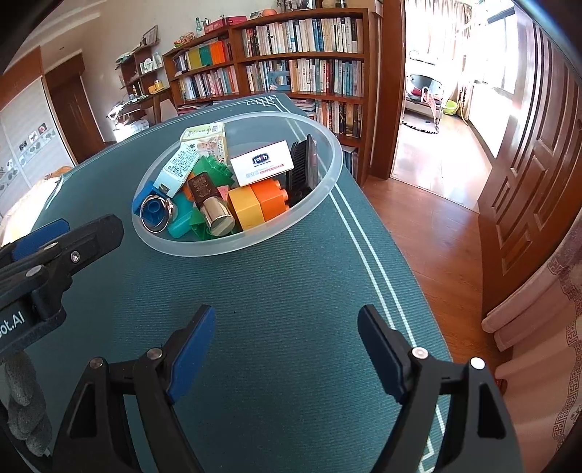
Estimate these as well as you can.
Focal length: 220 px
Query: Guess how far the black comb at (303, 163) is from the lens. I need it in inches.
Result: 7.9 in
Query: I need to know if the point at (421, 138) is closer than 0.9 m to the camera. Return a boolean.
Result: false
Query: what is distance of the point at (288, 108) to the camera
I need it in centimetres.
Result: 39.0 cm
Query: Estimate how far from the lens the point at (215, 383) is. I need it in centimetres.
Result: 12.4 cm
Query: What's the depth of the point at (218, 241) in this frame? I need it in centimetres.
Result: 14.5 cm
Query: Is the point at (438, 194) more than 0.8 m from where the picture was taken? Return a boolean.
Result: true
